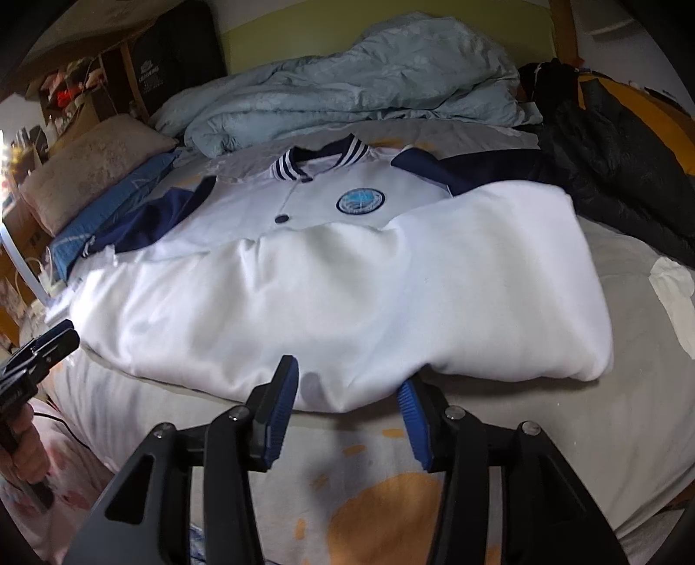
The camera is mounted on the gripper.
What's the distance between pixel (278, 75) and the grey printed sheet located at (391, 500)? Roughly 100.6 centimeters
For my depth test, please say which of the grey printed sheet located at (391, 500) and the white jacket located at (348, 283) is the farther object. The white jacket
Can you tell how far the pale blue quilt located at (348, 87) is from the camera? Roughly 54.3 centimeters
